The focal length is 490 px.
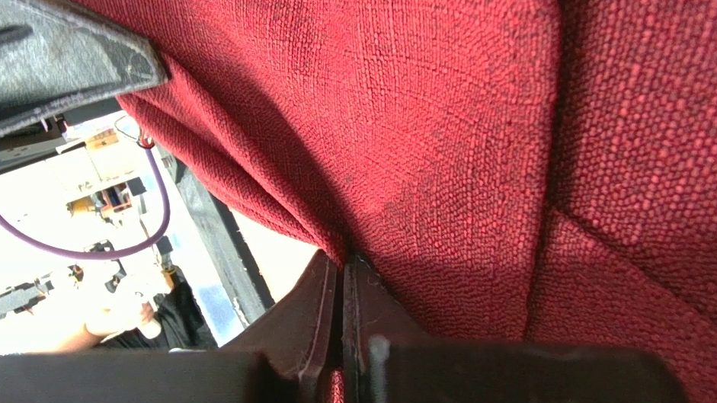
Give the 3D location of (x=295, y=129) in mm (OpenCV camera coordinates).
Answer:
(-18, -20, 136)

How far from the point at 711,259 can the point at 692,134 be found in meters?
0.019

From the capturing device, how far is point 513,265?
96 mm

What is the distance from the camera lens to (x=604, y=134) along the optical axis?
7.9 cm

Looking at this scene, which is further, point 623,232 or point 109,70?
point 109,70

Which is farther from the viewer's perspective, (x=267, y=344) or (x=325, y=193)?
(x=325, y=193)

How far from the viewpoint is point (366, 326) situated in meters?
0.084

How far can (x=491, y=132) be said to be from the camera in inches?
3.50

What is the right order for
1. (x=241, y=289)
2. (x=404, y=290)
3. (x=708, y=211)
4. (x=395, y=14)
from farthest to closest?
(x=241, y=289) → (x=404, y=290) → (x=395, y=14) → (x=708, y=211)

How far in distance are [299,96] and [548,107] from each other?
68 mm

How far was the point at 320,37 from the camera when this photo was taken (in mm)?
116

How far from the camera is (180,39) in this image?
0.140 metres

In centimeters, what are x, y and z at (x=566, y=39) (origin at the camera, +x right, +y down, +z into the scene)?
(3.2, -2.5, 7.7)

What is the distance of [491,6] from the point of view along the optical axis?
0.080 meters

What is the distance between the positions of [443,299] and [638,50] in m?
0.063

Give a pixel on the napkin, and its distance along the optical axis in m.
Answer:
(546, 98), 0.080 m

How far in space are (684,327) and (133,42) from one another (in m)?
0.145

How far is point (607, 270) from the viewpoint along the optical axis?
0.282ft
